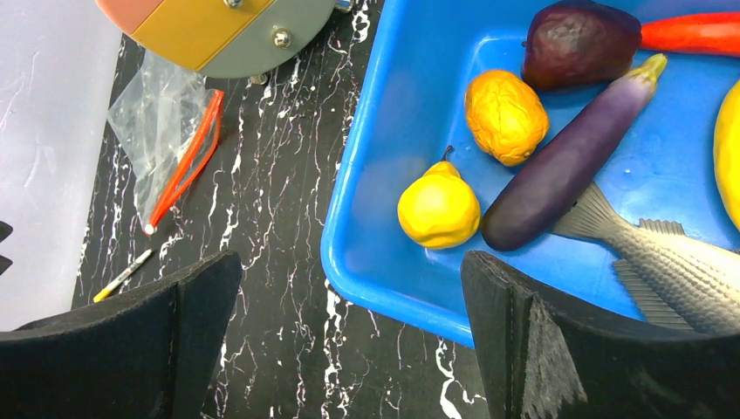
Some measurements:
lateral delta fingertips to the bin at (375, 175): 15 mm right.
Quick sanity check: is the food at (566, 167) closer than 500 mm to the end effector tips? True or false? True.
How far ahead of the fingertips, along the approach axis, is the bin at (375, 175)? 143 mm.
